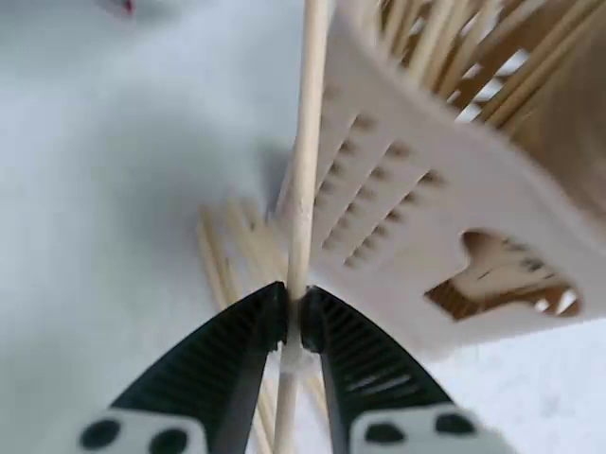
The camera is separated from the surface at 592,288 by 13.8 centimeters.
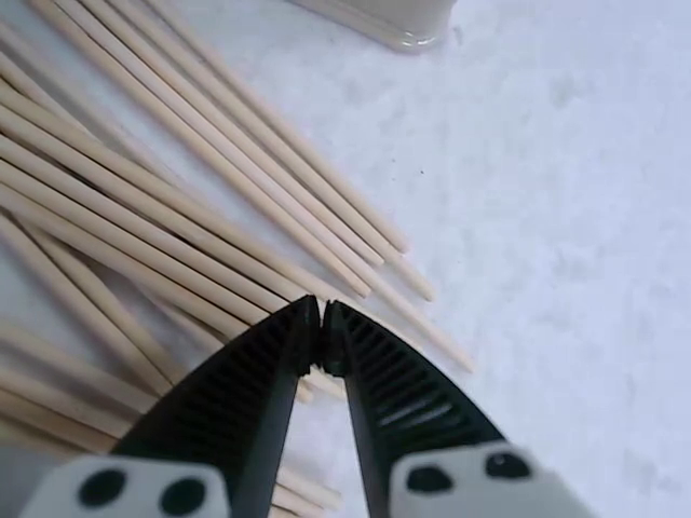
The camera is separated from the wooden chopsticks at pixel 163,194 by 15.6 centimeters.
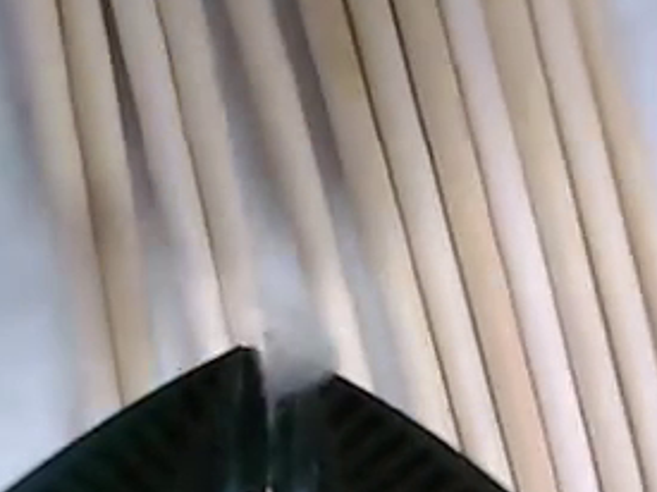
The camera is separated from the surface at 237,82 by 13.9 centimeters.
